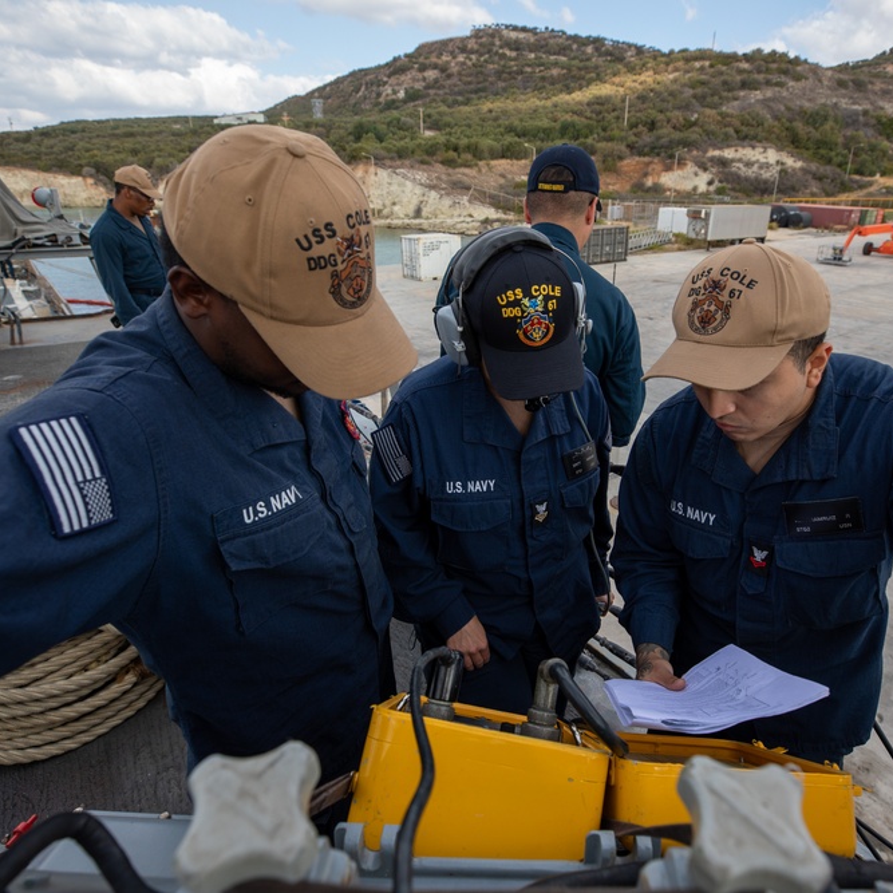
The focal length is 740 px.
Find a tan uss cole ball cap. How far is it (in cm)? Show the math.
Position in the image: (291, 253)
Edges: (210, 141), (384, 387)
Span in the image = √((384 - 210)² + (387 - 141)²) = 301 px
Real span ≈ 29.0 cm
Distance = focal length × real span / span in the image = 740 × 29.0 / 301 = 71.3 cm
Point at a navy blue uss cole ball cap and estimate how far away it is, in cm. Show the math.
Position in the image: (526, 323)
Edges: (509, 245), (541, 395)
Span in the image = √((541 - 509)² + (395 - 245)²) = 153 px
Real span ≈ 20.5 cm
Distance = focal length × real span / span in the image = 740 × 20.5 / 153 = 99.2 cm
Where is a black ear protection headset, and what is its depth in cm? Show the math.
Position in the image: (469, 272)
Edges: (434, 327), (553, 245)
Span in the image = √((553 - 434)² + (327 - 245)²) = 145 px
Real span ≈ 20.2 cm
Distance = focal length × real span / span in the image = 740 × 20.2 / 145 = 103.1 cm
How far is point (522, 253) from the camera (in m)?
0.988
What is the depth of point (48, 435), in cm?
62.4
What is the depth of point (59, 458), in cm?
62.1
